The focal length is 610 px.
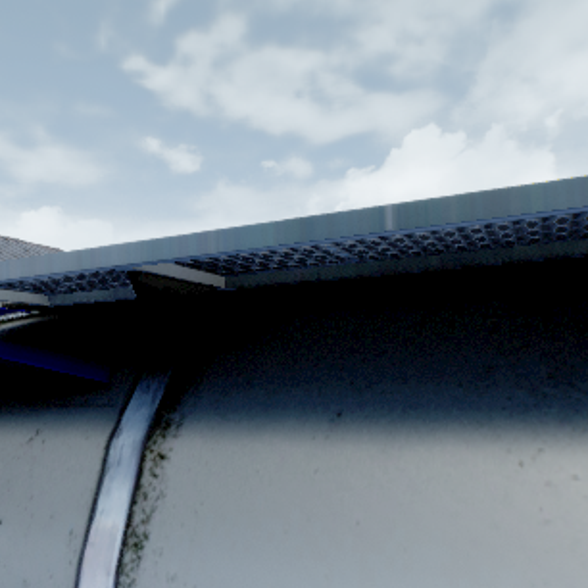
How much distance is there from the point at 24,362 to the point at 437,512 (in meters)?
1.36

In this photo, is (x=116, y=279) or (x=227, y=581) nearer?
(x=227, y=581)

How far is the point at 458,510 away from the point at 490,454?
0.14 m

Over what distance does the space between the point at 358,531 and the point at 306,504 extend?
0.14 m

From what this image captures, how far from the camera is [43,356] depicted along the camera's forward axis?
6.40 feet

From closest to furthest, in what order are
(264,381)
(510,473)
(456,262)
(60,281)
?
(510,473) < (264,381) < (456,262) < (60,281)

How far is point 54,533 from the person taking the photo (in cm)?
161

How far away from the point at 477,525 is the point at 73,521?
1.05m

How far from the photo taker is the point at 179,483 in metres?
1.55

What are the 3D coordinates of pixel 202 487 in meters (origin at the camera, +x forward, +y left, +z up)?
(1.52, 0.24, -0.50)

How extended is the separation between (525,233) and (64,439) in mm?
1414

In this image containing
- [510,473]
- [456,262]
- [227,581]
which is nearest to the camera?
[510,473]

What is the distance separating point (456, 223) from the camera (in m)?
1.33

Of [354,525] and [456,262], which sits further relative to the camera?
[456,262]

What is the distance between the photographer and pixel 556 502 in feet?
4.05

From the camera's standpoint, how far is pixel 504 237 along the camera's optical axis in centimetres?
170

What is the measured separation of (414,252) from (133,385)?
3.06ft

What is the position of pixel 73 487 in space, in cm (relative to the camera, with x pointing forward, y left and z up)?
(166, 63, -56)

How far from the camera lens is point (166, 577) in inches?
56.5

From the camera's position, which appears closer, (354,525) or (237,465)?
(354,525)

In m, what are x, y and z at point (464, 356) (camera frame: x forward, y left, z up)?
(1.53, -0.41, -0.16)

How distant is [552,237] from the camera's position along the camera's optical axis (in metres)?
1.73

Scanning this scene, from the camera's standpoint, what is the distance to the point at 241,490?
1.48m
